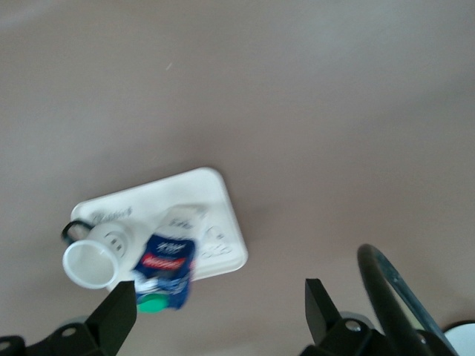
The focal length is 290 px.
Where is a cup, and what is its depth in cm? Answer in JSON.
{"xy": [93, 259], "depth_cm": 53.3}
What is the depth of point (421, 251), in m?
0.56
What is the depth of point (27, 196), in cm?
56.1
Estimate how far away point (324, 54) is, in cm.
45.3
